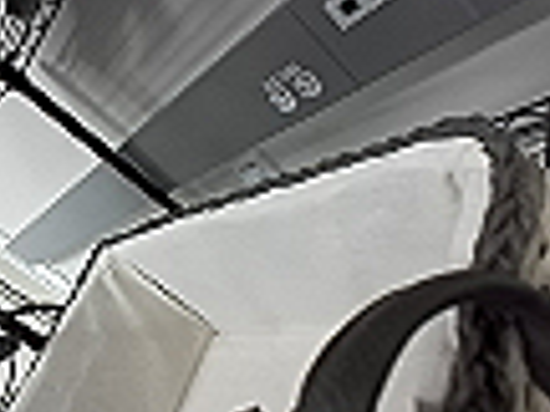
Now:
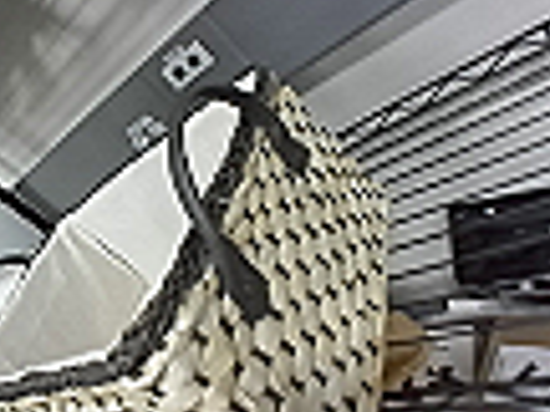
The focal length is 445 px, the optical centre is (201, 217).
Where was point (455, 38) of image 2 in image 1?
out of view
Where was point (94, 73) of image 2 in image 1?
[224, 13]
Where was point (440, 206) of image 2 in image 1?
out of view
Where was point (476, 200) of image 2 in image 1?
out of view
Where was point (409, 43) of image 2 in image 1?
out of view
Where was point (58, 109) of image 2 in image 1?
[176, 59]
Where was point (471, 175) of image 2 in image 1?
out of view
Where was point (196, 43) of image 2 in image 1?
out of view
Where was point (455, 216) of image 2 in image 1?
out of view
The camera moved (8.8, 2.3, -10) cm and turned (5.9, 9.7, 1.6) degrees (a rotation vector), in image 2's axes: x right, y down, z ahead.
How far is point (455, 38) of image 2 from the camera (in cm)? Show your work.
In image 1: out of view, so can't triangulate
Estimated depth ≈ 48.3 cm
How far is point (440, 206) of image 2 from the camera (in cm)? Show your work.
In image 1: out of view, so can't triangulate
Estimated depth ≈ 63.0 cm
